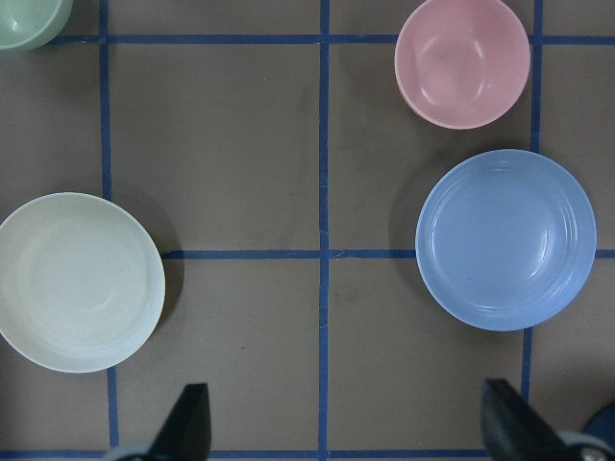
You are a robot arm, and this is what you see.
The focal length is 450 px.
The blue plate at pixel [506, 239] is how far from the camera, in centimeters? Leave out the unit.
51.1
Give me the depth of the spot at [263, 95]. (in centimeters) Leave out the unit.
50.0
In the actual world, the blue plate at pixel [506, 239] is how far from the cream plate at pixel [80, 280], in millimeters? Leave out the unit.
488
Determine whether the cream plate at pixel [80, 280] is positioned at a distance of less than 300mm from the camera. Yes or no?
no
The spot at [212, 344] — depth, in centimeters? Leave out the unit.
52.0
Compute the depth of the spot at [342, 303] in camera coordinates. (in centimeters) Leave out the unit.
51.8
